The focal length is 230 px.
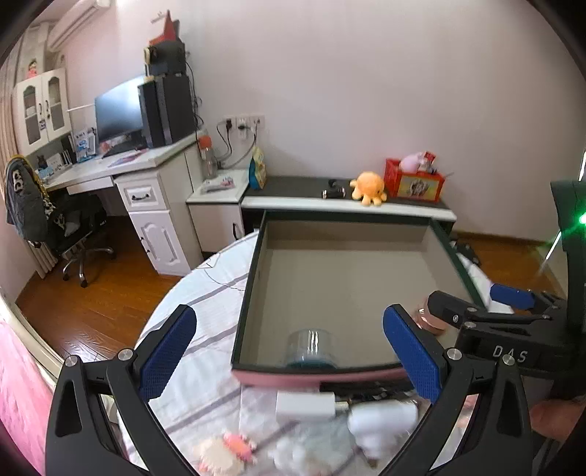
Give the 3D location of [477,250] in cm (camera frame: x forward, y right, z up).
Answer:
(133.3, 151.8, -7.6)

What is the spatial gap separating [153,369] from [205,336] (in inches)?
7.40

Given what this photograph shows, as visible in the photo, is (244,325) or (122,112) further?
(122,112)

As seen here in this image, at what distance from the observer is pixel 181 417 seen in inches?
6.03

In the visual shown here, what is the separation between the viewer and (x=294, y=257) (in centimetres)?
33.4

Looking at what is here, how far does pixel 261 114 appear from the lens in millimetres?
1132

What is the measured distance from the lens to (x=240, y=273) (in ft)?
1.03

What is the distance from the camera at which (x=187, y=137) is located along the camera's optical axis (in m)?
1.03

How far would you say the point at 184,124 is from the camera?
3.295 feet

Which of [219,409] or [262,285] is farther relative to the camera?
[262,285]

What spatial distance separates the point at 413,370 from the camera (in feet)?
0.23

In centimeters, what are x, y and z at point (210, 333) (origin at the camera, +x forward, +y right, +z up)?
(23.7, -9.0, -10.7)

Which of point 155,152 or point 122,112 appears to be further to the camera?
point 122,112

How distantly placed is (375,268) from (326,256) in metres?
0.08

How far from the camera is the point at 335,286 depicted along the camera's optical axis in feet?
0.95

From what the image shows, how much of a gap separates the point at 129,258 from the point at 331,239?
62.85 inches

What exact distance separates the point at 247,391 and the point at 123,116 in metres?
1.57

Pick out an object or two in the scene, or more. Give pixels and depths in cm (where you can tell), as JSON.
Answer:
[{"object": "clear glass cup", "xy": [311, 348]}, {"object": "shallow box", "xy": [253, 264], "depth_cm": 25.7}, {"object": "striped sheet", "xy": [205, 330], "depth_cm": 24.0}, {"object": "white charger", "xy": [306, 405], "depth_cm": 14.9}]
